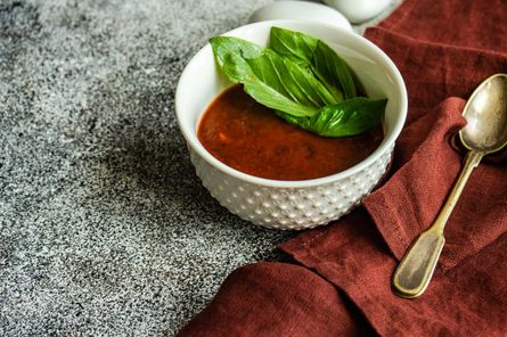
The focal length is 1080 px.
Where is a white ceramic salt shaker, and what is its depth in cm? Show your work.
Pixel: (300, 13)
Endpoints: (254, 11), (345, 17)
Size in pixels = sqrt((345 - 254)**2 + (17 - 11)**2) = 91 px
True size ~ 5.3 cm
Distance from the camera = focal length * true size / size in pixels = 1080 * 5.3 / 91 = 62.9 cm
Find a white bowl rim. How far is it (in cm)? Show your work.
Pixel: (309, 181)
Endpoints: (181, 131), (407, 101)
Size in pixels = sqrt((407 - 181)**2 + (131 - 101)**2) = 228 px
True size ~ 10.9 cm
Distance from the camera = focal length * true size / size in pixels = 1080 * 10.9 / 228 = 51.6 cm
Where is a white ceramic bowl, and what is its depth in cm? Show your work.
Pixel: (308, 191)
Endpoints: (196, 171), (406, 93)
Size in pixels = sqrt((406 - 196)**2 + (171 - 93)**2) = 224 px
True size ~ 11.0 cm
Distance from the camera = focal length * true size / size in pixels = 1080 * 11.0 / 224 = 53.0 cm
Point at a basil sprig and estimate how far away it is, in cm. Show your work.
Pixel: (299, 82)
Endpoints: (212, 39), (378, 121)
Size in pixels = sqrt((378 - 212)**2 + (121 - 39)**2) = 185 px
True size ~ 9.8 cm
Distance from the camera = focal length * true size / size in pixels = 1080 * 9.8 / 185 = 57.2 cm
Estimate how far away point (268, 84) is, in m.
0.570
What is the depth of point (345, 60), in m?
0.580
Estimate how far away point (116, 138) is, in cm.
60.0
